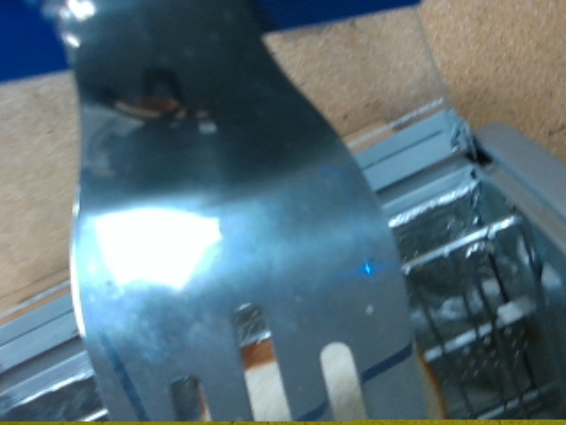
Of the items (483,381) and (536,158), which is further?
(483,381)

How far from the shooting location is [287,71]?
1.035 feet

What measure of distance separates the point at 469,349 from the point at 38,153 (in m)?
0.279

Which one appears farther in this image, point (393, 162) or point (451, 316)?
point (451, 316)

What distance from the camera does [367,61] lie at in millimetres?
320

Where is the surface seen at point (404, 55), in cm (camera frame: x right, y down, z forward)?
(6.7, -9.1, 32.2)

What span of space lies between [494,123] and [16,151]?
261mm

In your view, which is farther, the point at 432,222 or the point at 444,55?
the point at 444,55

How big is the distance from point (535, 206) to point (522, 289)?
6.6 centimetres

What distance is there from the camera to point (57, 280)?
352mm

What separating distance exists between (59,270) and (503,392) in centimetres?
29.6

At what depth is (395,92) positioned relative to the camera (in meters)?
0.332

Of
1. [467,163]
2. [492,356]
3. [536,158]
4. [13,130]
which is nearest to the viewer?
[536,158]

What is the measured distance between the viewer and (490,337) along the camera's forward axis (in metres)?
0.324

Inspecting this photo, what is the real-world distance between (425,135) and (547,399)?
19.1 centimetres

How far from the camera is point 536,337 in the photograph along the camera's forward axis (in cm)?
30.2

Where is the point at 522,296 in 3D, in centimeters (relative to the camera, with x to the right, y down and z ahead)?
(12.4, 4.6, 29.1)

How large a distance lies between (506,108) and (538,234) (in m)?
0.141

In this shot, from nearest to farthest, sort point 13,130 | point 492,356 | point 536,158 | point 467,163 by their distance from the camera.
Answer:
1. point 536,158
2. point 467,163
3. point 13,130
4. point 492,356

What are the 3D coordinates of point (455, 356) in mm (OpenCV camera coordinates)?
(99, 88, 328)

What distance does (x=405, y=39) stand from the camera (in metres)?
0.318

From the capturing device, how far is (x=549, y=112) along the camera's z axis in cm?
35.7

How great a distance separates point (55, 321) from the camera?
0.291 metres
